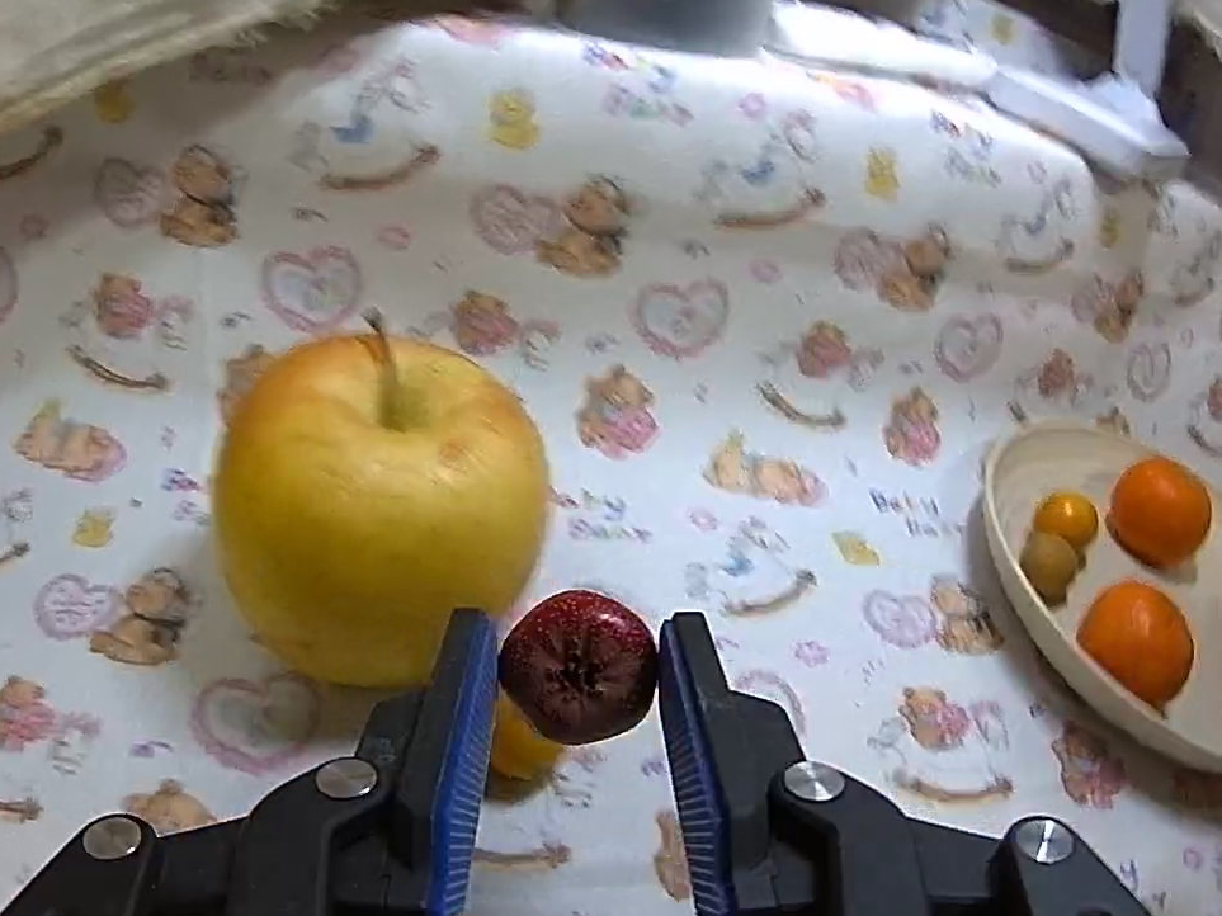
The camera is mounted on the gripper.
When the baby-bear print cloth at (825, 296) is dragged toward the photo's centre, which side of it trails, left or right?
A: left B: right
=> B
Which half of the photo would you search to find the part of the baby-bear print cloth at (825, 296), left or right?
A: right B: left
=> A
